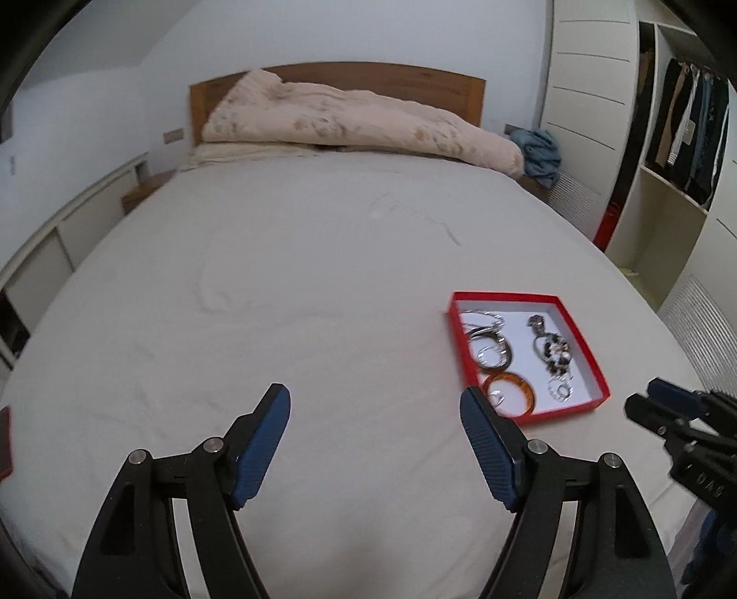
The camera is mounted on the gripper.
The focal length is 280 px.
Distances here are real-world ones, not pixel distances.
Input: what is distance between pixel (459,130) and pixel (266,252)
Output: About 44.9 in, straight-line.
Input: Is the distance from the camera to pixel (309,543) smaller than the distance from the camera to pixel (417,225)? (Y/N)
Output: Y
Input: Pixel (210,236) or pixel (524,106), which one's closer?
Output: Pixel (210,236), it seems.
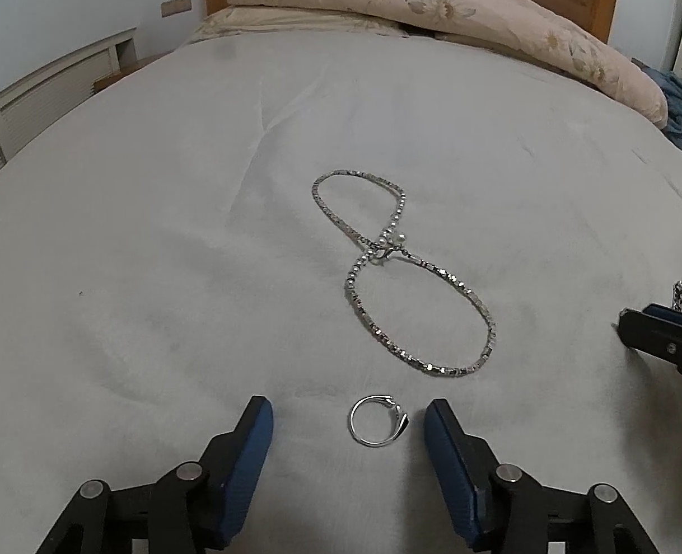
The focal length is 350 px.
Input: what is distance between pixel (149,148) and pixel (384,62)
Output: About 17.3 in, straight-line.
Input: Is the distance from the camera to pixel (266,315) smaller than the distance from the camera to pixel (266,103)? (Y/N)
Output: Y
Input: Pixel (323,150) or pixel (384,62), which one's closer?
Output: Pixel (323,150), it seems.
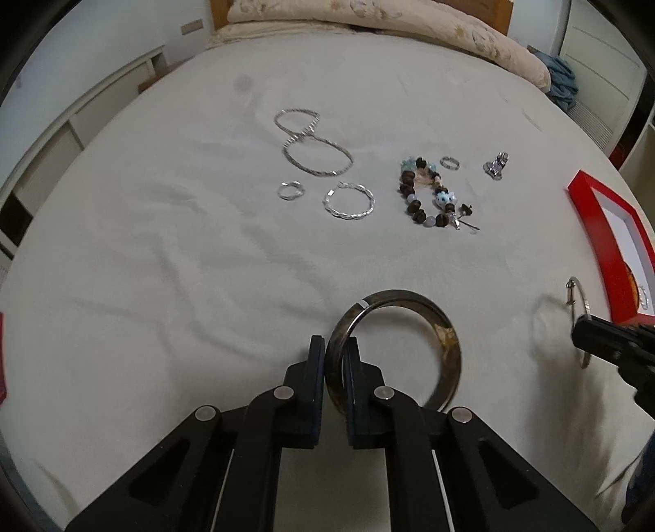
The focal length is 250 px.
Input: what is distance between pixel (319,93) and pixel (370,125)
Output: About 4.9 in, straight-line.
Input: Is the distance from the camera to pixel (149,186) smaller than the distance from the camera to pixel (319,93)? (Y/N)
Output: Y
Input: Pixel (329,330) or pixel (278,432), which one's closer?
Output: Pixel (278,432), it seems.
